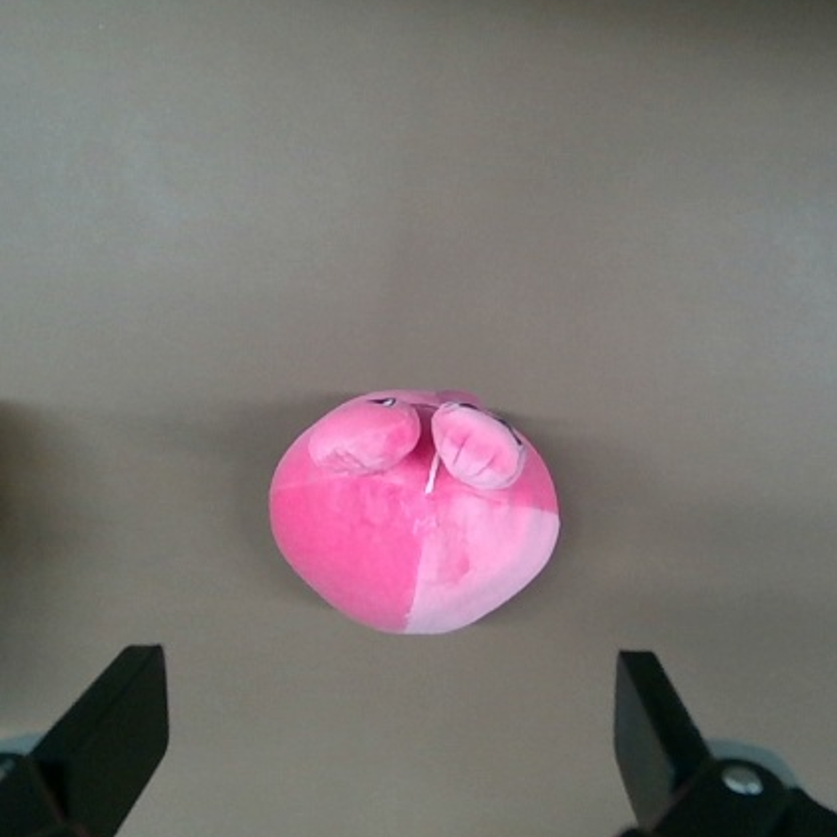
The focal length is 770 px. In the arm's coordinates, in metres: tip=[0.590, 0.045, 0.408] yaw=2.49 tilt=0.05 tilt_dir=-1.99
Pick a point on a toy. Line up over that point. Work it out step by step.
Toy: at (412, 505)
Where the gripper would land: (431, 463)
Gap right in the image ≈ -0.011 m
Gap up in the image ≈ -0.025 m
Image right, in the arm's axes = (cos(yaw), sin(yaw)) = (cos(2.49), sin(2.49)) = (-0.795, 0.606)
Image up, in the arm's axes = (-sin(yaw), cos(yaw)) = (-0.606, -0.795)
Move = gap right × image right + gap up × image up = -0.011 × (-0.795, 0.606) + (-0.025) × (-0.606, -0.795) = (0.024, 0.013) m
Target = tip + move = (0.590, 0.045) + (0.024, 0.013) = (0.614, 0.058) m
Length of the move = √(0.024² + 0.013²) = 0.027 m
Lined up already (within 0.02 m)? 0.027 ≥ 0.02, so no
